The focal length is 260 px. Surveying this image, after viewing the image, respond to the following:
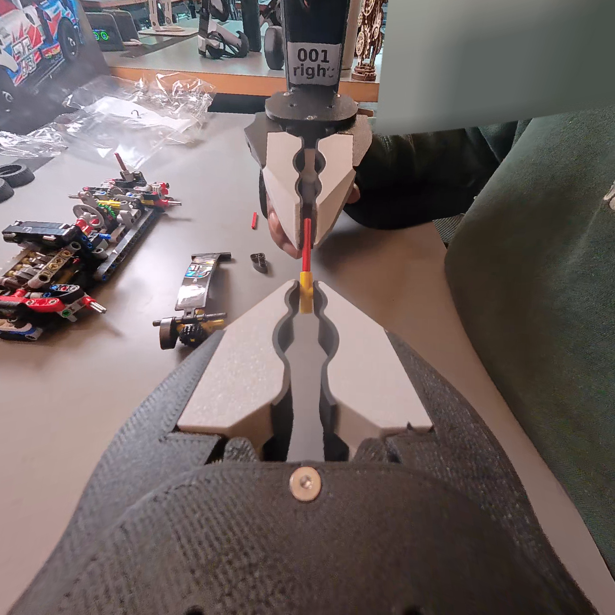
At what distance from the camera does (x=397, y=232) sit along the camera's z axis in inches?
12.70

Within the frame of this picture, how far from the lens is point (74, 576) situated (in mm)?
41

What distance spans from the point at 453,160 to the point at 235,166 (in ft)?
1.040

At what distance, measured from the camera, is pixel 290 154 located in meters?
0.176

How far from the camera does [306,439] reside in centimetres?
17.2

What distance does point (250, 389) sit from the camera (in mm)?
74

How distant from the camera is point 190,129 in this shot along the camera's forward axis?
463 mm

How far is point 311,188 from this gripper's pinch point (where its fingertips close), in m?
0.107

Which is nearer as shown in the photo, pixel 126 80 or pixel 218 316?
pixel 218 316

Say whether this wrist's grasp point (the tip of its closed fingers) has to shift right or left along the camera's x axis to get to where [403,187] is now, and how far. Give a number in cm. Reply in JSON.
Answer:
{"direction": "right", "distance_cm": 12.9}

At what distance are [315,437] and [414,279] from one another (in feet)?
0.610

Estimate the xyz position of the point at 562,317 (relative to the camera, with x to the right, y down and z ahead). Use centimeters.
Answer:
(16.8, 0.7, 17.0)

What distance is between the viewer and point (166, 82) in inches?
19.39

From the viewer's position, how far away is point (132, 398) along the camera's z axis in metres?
0.184

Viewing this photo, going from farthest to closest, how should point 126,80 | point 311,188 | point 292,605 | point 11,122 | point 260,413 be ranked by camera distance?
1. point 126,80
2. point 11,122
3. point 311,188
4. point 260,413
5. point 292,605

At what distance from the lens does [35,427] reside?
169 mm

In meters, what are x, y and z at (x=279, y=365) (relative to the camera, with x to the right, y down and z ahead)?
(-0.009, 0.018, 0.081)

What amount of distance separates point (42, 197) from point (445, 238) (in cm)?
52.0

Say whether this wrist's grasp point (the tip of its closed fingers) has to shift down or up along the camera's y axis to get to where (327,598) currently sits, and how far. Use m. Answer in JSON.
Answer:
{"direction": "down", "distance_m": 0.057}

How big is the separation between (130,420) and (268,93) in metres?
0.687

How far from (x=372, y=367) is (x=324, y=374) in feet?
0.050

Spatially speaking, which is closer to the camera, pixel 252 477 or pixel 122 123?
pixel 252 477

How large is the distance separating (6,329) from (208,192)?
26.2 centimetres

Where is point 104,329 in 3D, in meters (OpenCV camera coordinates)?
(-0.171, 0.018, 0.218)

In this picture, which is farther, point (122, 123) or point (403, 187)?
point (122, 123)

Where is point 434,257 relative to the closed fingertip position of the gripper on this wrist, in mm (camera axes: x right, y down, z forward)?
(146, -43, 144)

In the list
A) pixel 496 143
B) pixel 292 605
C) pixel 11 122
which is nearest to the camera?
pixel 292 605
